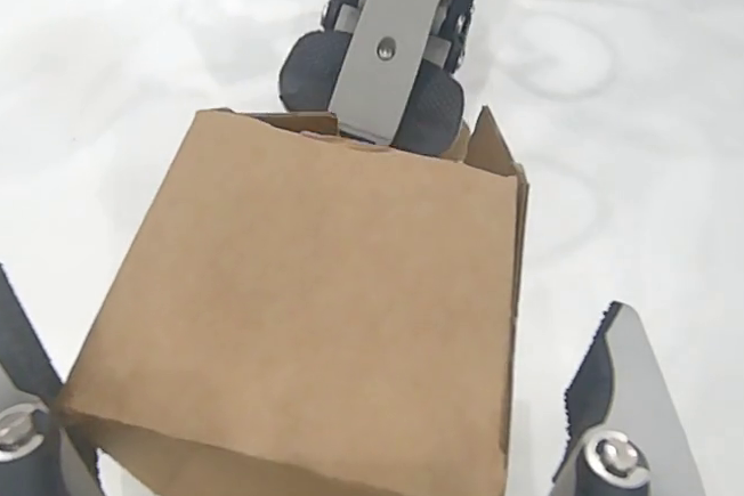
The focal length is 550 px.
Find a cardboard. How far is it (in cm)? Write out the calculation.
Pixel: (296, 354)
Endpoints: (100, 309), (512, 339)
Size in pixels = √((512 - 100)² + (339 - 309)²) = 413 px
Real size ≈ 8.1 cm
Distance = focal length × real size / size in pixels = 550 × 8.1 / 413 = 10.8 cm
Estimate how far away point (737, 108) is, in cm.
27.4
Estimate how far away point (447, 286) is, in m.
0.113
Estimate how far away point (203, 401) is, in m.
0.097
